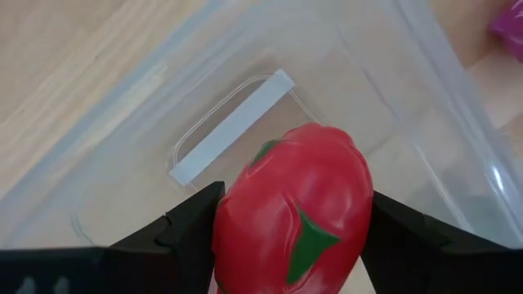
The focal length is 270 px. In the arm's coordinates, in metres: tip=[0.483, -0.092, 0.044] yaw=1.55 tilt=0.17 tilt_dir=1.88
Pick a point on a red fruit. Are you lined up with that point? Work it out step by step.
Red fruit: pixel (292, 212)
Where the gripper would land: (288, 195)
Error right in the picture ≈ -0.007 m
Error up in the picture ≈ 0.012 m, after correcting for the viewing angle (in raw pixels, the point is below the landing spot)
Picture right, in the arm's axes = (cos(yaw), sin(yaw)) = (cos(1.55), sin(1.55)) = (0.021, 1.000)
Picture up, in the arm's axes = (-sin(yaw), cos(yaw)) = (-1.000, 0.021)
Move = error right · picture right + error up · picture up = -0.007 · (0.021, 1.000) + 0.012 · (-1.000, 0.021) = (-0.012, -0.007) m
New position = tip + move = (0.483, -0.092) + (-0.012, -0.007) = (0.471, -0.099) m
Distance to move = √((-0.012)² + (-0.007)²) = 0.014 m
Lined up (within 0.02 m)? 0.014 < 0.02, so yes
